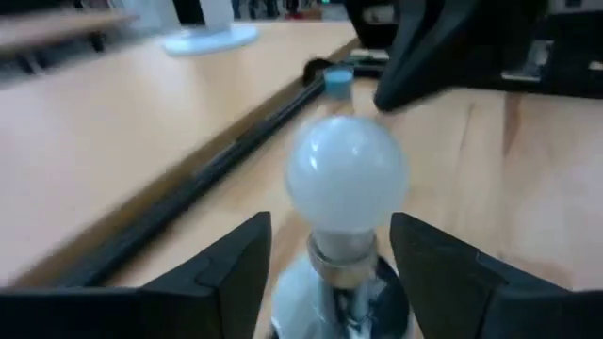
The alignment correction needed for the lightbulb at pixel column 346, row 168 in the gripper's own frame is 7 mm to the right and 14 mm up.
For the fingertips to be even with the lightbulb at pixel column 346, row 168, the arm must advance 22 mm.
